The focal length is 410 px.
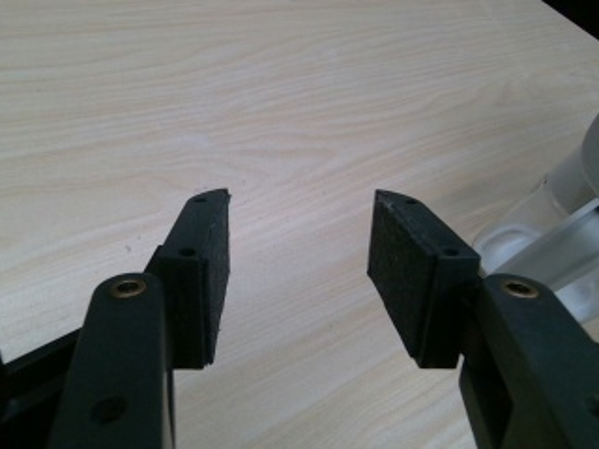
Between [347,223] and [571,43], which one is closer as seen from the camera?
[347,223]

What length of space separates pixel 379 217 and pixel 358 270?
126 mm

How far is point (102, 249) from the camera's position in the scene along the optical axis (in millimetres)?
197

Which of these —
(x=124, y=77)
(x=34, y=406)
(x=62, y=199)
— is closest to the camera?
(x=34, y=406)

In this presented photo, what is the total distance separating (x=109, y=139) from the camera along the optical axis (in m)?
0.238

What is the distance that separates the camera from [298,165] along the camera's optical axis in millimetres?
270

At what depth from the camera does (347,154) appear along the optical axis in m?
0.290

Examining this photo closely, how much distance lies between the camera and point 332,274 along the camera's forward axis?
228 mm

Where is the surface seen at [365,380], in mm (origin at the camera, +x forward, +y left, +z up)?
(198, -32, -76)

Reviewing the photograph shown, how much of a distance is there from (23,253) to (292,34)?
28.5 cm

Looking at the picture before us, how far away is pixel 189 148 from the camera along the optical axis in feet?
0.825

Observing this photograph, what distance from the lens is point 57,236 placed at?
7.64 inches

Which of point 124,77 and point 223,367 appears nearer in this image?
point 223,367

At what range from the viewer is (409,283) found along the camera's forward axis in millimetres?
92

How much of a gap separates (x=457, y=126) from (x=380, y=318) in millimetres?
207

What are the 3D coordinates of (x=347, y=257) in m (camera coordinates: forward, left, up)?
(0.238, -0.027, -0.019)

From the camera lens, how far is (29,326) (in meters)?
0.167

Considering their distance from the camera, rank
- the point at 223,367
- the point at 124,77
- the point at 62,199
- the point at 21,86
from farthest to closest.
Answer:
the point at 124,77 → the point at 21,86 → the point at 62,199 → the point at 223,367

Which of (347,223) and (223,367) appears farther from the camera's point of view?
(347,223)

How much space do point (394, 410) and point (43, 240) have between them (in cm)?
18.8

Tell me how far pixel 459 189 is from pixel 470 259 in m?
0.239

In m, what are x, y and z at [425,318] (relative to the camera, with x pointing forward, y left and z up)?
(0.086, -0.026, -0.020)

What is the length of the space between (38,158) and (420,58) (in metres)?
0.344
